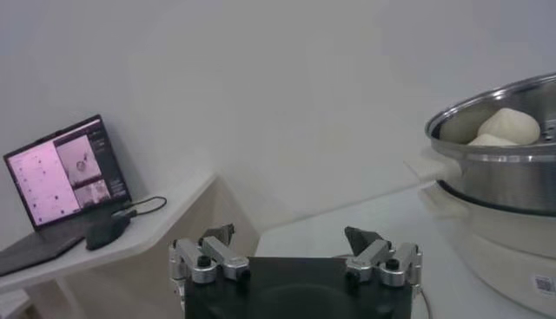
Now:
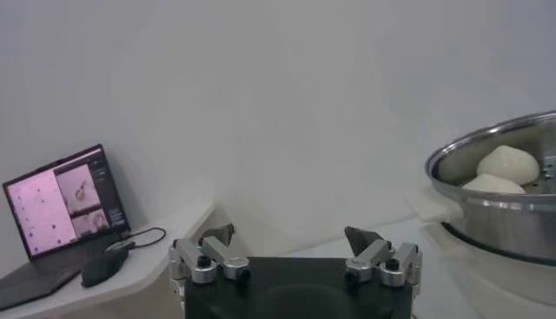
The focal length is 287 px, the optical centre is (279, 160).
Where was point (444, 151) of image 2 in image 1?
[445, 114]
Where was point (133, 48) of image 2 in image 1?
[128, 15]
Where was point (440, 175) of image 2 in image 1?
[440, 137]
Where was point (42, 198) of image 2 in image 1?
[43, 169]
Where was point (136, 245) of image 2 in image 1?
[138, 213]
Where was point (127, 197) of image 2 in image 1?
[127, 168]
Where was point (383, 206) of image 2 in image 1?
[382, 176]
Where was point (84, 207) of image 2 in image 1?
[86, 178]
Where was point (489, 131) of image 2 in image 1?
[492, 94]
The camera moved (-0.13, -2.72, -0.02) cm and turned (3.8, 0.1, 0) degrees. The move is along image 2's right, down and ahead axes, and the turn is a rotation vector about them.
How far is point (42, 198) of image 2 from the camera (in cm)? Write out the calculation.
In image 1: (43, 169)
Lens distortion: small
Without the rotation = (43, 169) rotated by (-3.8, -0.1, 0) degrees = (41, 188)
Parallax in y = 188 − 198 = -10 px
Pixels from centre = 188 − 160 = 28 px
Depth = (focal length × move down − pixels from centre × move ahead) ÷ parallax = (287 × (-2.72) − 28 × (-0.02)) ÷ (-10) = (-780.64 − (-0.56)) ÷ (-10) = -780.08 ÷ (-10) = 78.0 cm
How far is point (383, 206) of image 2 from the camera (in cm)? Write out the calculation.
In image 1: (382, 176)
Lens distortion: small
Without the rotation = (382, 176) rotated by (-3.8, -0.1, 0) degrees = (382, 195)
Parallax in y = 195 − 206 = -11 px
Pixels from centre = 195 − 160 = 35 px
Depth = (focal length × move down − pixels from centre × move ahead) ÷ parallax = (287 × (-2.72) − 35 × (-0.02)) ÷ (-11) = (-780.64 − (-0.7)) ÷ (-11) = -779.94 ÷ (-11) = 70.9 cm
